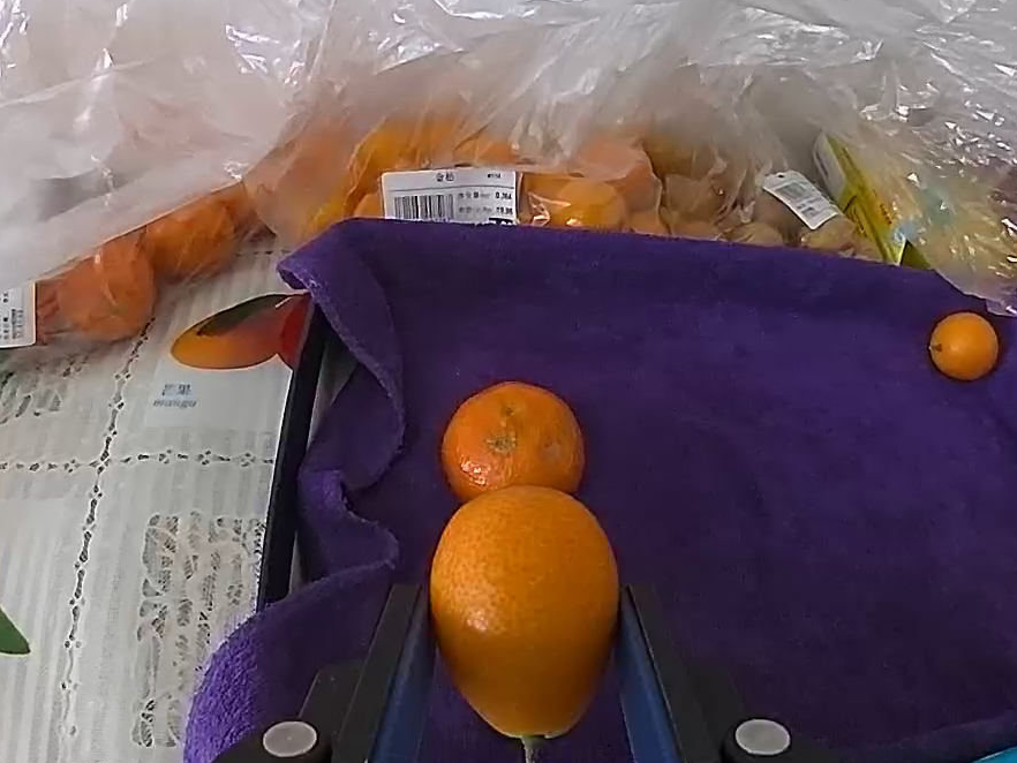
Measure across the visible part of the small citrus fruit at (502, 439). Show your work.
Actual size ≈ 4.2 cm
Edges: (441, 444), (581, 434)
Size in the image = √((581 − 441)² + (444 − 434)²) = 140 px
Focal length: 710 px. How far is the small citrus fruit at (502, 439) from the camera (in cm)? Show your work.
Distance = focal length × actual size ÷ size in the image = 710 × 4.2 ÷ 140 = 21.3 cm
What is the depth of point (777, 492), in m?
0.24
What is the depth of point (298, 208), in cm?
26.8
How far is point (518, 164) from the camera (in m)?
0.26
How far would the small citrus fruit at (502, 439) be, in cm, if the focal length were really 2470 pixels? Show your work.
Distance = focal length × actual size ÷ size in the image = 2470 × 4.2 ÷ 140 = 74.1 cm
